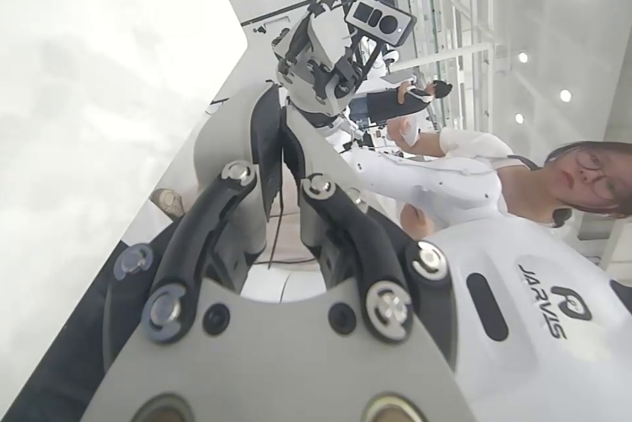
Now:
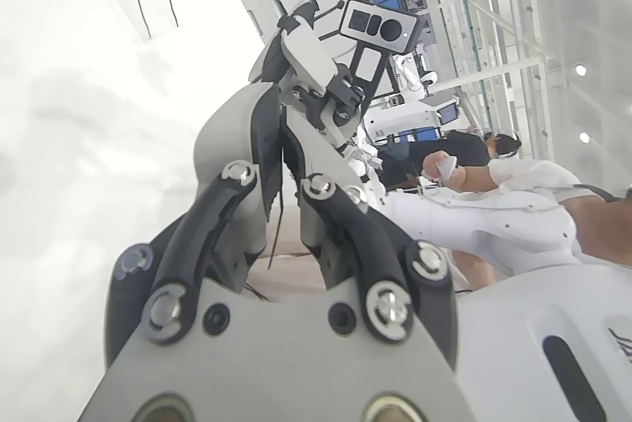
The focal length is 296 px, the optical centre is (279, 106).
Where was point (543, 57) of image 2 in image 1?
[493, 43]
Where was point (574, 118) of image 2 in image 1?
[513, 100]
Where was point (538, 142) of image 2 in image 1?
[480, 121]
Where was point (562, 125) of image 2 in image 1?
[502, 106]
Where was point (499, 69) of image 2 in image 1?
[454, 52]
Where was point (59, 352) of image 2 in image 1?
[23, 297]
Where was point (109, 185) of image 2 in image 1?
[70, 139]
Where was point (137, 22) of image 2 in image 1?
out of view
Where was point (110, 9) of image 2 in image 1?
out of view
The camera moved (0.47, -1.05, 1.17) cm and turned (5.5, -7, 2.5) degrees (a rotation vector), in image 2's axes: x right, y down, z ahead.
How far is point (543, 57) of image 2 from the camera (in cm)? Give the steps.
Same point in image 1: (493, 43)
Lens distortion: small
Corrected for the turn = (493, 43) rotated by (-5.5, 7, -2.5) degrees = (546, 56)
Shift in x = 546 - 543 = 3 px, too small to triangulate
Depth by eye ≈ 395.5 cm
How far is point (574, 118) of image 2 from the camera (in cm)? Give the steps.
Same point in image 1: (513, 100)
Lens distortion: small
Corrected for the turn = (513, 100) rotated by (-5.5, 7, -2.5) degrees = (579, 117)
Shift in x = 579 - 574 = 5 px, too small to triangulate
Depth by eye ≈ 399.9 cm
